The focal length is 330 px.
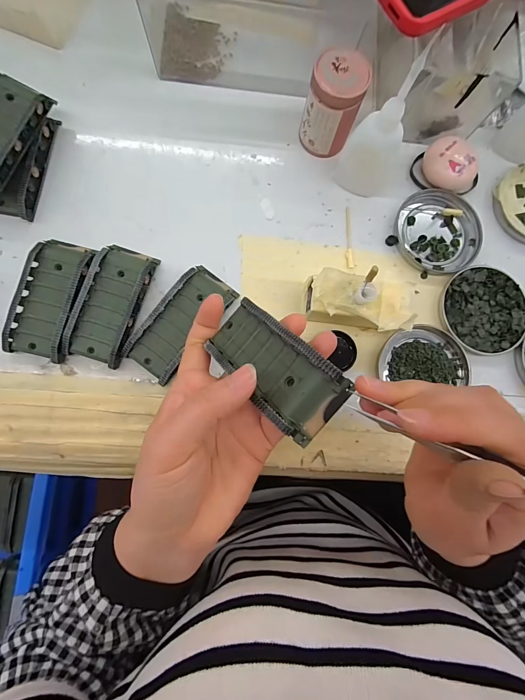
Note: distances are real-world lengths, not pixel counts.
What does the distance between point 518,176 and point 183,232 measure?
1.079 feet

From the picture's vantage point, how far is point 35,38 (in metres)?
0.31

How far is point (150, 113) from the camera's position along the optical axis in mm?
304

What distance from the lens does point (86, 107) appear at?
0.984 feet

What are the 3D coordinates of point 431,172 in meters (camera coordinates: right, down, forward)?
(0.154, -0.162, 0.300)

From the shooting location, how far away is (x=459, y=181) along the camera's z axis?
0.30 m

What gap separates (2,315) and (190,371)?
0.17 metres

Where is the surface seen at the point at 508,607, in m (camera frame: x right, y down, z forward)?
(0.151, 0.157, 0.201)

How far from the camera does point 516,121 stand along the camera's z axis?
303 millimetres

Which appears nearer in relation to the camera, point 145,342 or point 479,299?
point 145,342

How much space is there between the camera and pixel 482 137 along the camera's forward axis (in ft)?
1.06

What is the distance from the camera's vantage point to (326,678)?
0.547ft

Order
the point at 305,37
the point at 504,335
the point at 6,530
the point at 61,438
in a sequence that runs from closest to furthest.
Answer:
the point at 61,438
the point at 504,335
the point at 305,37
the point at 6,530

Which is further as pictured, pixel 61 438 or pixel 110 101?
pixel 110 101

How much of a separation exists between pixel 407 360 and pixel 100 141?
33.3 centimetres

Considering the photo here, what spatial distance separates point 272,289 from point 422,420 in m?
0.18

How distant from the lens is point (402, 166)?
31.4 centimetres

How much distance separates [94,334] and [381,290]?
9.11 inches

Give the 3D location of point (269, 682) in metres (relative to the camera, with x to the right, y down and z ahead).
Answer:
(0.004, 0.161, 0.160)

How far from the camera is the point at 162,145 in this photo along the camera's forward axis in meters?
0.30

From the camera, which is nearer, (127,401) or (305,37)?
(127,401)

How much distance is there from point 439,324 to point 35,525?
0.45m

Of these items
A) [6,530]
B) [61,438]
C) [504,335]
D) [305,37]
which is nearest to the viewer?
[61,438]
